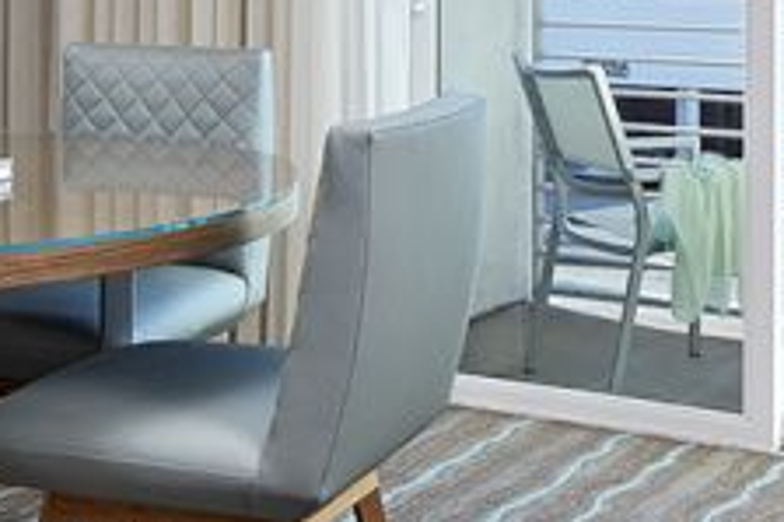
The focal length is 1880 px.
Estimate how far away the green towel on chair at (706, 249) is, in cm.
438.7
